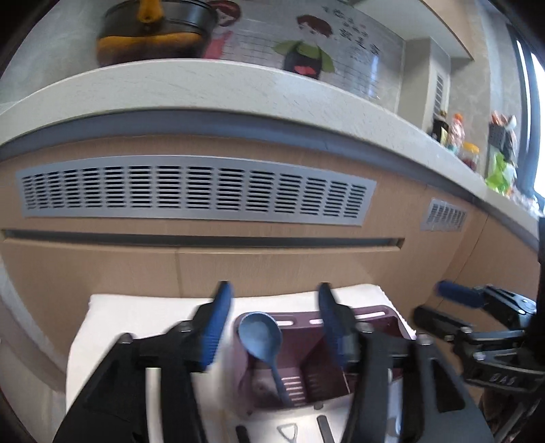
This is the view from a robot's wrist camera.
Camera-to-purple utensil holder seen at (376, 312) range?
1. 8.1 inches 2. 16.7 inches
1

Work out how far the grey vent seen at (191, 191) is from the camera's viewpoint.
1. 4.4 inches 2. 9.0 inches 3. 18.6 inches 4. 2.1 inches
2

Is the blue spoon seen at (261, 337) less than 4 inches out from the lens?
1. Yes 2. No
2

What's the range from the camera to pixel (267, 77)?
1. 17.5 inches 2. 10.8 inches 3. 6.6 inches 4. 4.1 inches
3

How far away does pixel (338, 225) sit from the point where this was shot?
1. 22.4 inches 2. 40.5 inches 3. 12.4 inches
3

